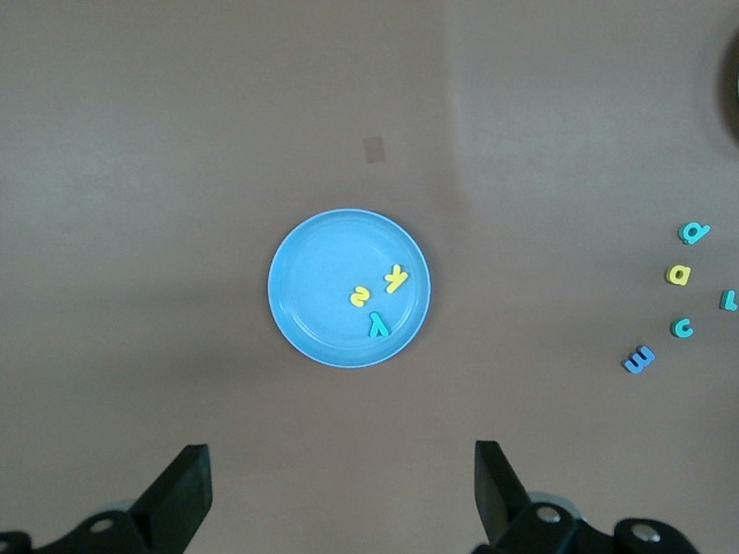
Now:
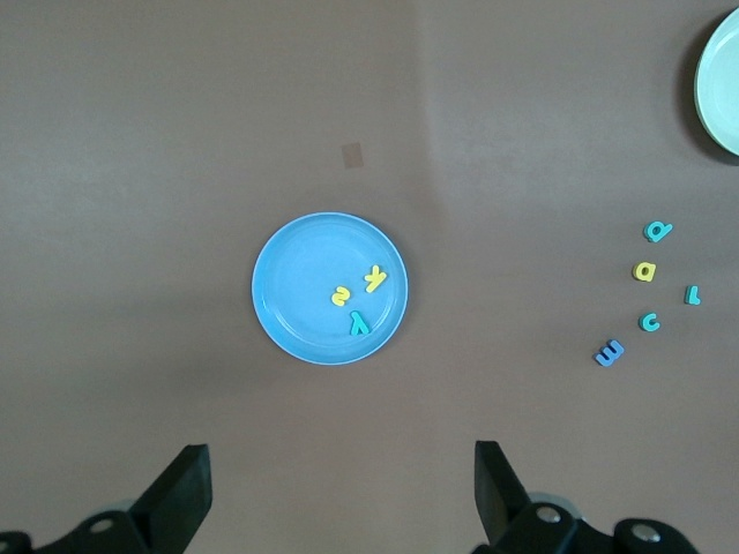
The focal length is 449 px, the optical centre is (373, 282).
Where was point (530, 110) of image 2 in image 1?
[562, 103]
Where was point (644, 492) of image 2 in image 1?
[672, 505]
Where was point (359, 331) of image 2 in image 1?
[378, 333]
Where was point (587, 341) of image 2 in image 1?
[615, 346]
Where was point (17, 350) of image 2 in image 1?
[26, 347]
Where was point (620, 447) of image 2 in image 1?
[648, 457]
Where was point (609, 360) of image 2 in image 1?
[638, 367]
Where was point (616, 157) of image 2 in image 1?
[651, 154]
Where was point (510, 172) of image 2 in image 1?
[540, 169]
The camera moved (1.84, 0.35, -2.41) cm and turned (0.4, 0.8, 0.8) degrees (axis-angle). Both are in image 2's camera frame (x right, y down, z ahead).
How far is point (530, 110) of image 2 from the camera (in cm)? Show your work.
In image 1: (562, 103)
Lens distortion: small
Without the rotation = (562, 103) rotated by (-0.4, -0.8, -0.8) degrees = (552, 105)
Shift in x = 552 − 530 = 22 px
Pixels from centre = 552 − 373 = 179 px
Depth = (focal length × move right − pixels from centre × move ahead) / shift = (449 × 1.84 − 179 × (-2.41)) / 22 = (826.16 − (-431.39)) / 22 = 1257.55 / 22 = 57.2 cm
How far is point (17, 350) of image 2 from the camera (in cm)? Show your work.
In image 1: (26, 347)
Lens distortion: small
Without the rotation = (26, 347) rotated by (-0.4, -0.8, -0.8) degrees = (16, 356)
Shift in y = 356 − 350 = 6 px, too small to triangulate
Estimated depth ≈ 59.6 cm
